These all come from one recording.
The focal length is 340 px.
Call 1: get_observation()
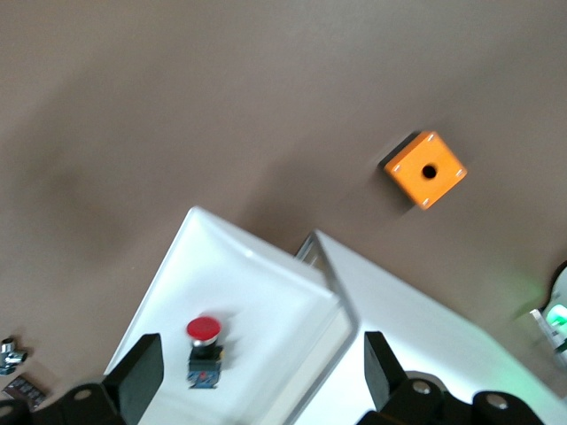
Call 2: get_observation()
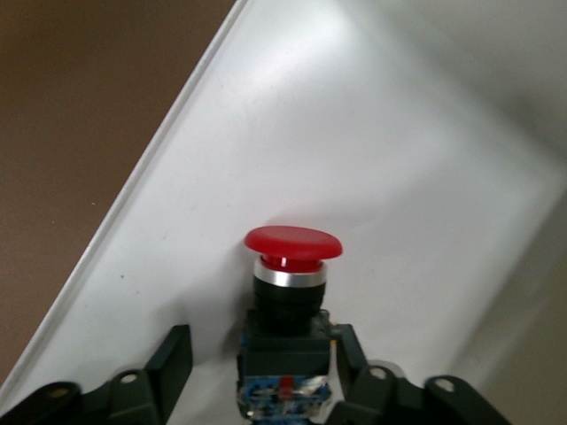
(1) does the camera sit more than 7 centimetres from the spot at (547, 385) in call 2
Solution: yes
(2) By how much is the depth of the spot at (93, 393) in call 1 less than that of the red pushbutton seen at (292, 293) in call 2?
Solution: 2.6 centimetres
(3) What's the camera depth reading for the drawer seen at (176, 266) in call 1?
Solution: about 38.1 centimetres
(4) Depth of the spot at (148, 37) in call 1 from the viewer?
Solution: about 46.0 centimetres
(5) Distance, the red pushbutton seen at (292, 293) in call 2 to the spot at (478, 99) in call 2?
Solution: about 12.5 centimetres
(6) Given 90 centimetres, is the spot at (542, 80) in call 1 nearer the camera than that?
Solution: yes
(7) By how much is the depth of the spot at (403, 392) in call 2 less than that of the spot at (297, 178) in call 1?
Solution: 41.0 centimetres
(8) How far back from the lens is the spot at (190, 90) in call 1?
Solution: about 47.9 centimetres
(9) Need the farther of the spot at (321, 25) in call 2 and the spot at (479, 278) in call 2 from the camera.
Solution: the spot at (479, 278) in call 2
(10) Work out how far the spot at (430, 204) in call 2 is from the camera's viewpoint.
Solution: about 16.5 centimetres
